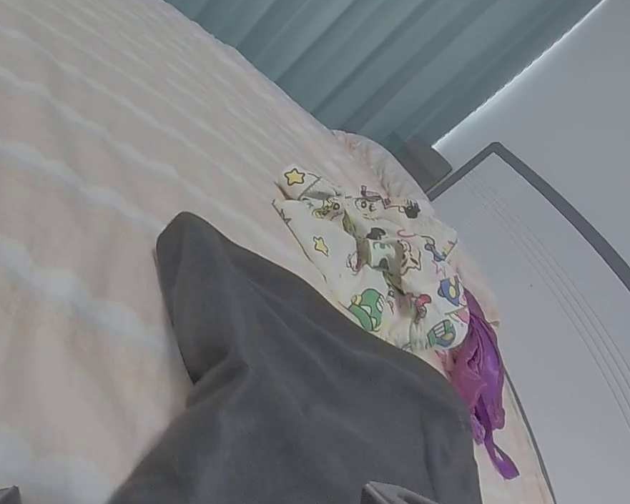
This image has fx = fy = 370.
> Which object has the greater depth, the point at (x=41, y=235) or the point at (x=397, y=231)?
The point at (x=397, y=231), I'd say.
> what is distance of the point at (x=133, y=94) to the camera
It's about 0.32 m away.
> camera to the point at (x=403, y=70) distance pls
1.61 m.
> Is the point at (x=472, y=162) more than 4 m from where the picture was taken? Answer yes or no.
No.
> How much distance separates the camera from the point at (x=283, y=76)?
It's roughly 1.53 m from the lens.
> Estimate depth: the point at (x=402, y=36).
It's about 1.52 m away.
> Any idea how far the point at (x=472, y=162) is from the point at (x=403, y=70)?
Close to 0.48 m.
